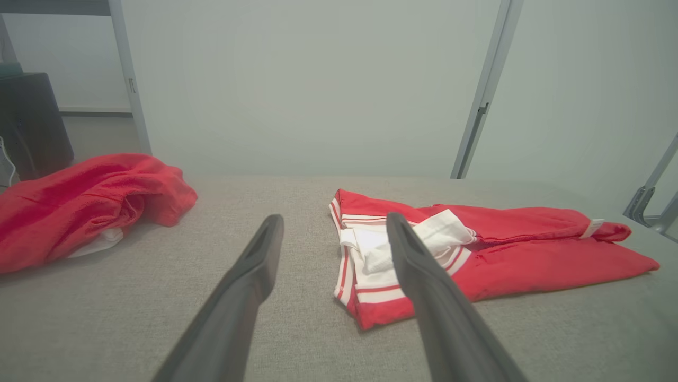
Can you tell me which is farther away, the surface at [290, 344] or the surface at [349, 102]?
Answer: The surface at [349, 102] is the farther one.
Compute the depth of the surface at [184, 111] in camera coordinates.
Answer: It's roughly 26.6 inches from the lens.
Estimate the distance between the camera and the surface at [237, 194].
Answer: I'd estimate 15.8 inches.
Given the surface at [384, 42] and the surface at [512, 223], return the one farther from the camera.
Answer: The surface at [384, 42] is more distant.
